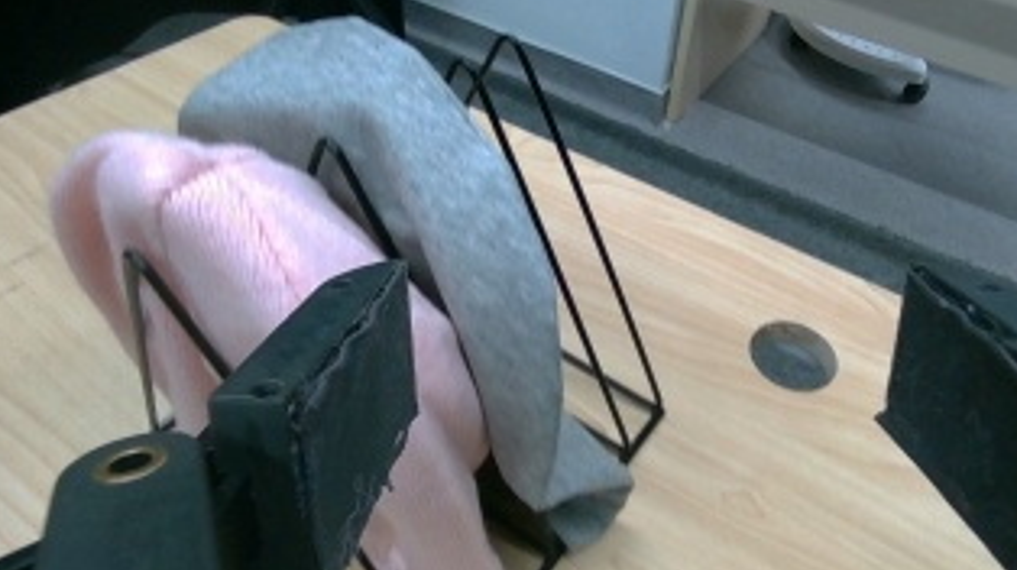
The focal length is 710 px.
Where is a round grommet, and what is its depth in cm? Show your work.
Pixel: (795, 354)
Edges: (752, 335), (833, 376)
Apparent span = √((833 - 752)² + (376 - 335)²) = 91 px
Actual span ≈ 4.9 cm
Distance = focal length × actual span / apparent span = 710 × 4.9 / 91 = 38.2 cm
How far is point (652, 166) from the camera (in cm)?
148.9
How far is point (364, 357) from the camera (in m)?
0.080
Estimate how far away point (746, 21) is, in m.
1.761
